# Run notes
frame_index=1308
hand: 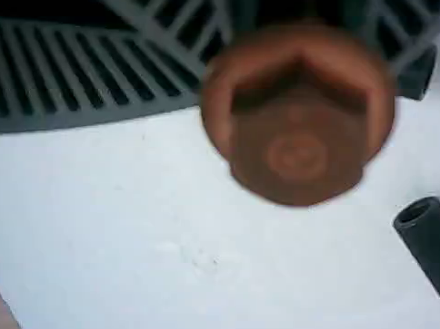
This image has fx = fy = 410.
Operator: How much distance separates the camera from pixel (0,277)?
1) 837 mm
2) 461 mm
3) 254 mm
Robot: 3
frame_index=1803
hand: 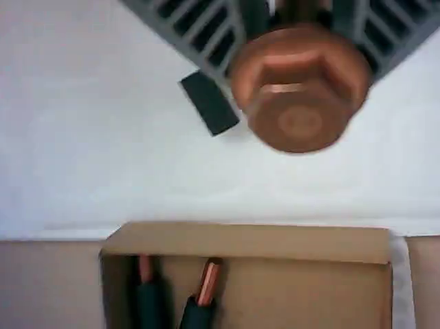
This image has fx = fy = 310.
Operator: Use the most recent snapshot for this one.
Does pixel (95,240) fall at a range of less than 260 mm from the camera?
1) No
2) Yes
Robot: 1
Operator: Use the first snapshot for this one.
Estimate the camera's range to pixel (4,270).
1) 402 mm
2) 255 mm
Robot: 2
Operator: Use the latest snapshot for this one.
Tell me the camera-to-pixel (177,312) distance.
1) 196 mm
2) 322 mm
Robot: 2
